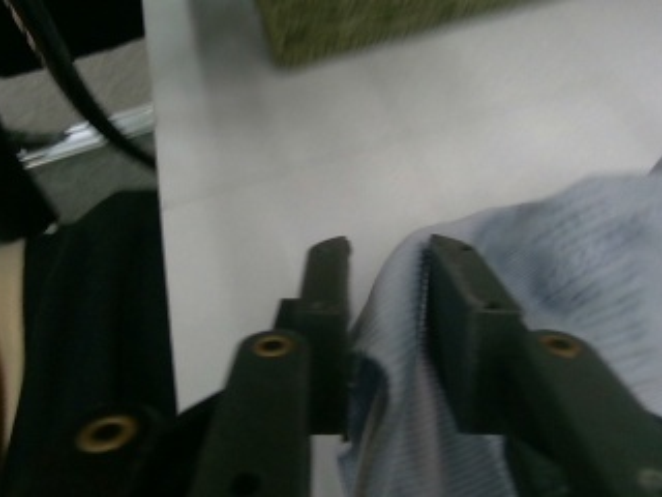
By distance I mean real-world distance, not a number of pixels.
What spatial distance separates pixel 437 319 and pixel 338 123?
12.7 centimetres

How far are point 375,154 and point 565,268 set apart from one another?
10.0 centimetres

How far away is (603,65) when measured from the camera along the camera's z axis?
19.4 cm

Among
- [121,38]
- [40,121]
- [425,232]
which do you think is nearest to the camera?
[425,232]

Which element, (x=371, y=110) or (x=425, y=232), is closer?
(x=425, y=232)

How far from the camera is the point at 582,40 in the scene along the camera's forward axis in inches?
7.98

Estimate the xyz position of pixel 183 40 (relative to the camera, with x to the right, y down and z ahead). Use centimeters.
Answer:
(-7.8, -11.0, 24.0)

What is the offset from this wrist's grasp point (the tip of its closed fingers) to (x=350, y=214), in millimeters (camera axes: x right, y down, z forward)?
(-5, -20, 65)

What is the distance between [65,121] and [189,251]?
1.27m

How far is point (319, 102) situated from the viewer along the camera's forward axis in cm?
20.7

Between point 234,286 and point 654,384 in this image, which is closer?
point 654,384

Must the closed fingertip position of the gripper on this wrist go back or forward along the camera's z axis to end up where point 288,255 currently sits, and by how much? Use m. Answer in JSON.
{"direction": "forward", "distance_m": 0.060}

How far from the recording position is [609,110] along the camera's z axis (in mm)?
182

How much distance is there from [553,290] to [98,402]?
8.25 inches

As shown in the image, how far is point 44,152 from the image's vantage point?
1144 millimetres

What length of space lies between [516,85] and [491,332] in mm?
158

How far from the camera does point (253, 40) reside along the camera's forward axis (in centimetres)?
23.3

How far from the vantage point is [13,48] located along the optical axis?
1025mm

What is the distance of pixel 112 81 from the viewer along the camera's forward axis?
1270mm

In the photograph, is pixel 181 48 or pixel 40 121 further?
pixel 40 121

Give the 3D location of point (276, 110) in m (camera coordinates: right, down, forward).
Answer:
(-0.025, -0.063, 0.208)

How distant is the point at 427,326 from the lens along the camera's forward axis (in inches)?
4.14

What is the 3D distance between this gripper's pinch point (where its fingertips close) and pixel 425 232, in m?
0.03

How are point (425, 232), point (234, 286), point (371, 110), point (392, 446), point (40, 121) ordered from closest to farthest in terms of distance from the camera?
point (392, 446)
point (425, 232)
point (234, 286)
point (371, 110)
point (40, 121)

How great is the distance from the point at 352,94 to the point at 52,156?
1181 millimetres

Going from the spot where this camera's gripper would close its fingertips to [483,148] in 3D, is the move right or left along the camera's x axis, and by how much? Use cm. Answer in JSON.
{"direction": "right", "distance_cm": 5.0}

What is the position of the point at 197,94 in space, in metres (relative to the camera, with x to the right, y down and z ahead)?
(-0.065, -0.075, 0.220)
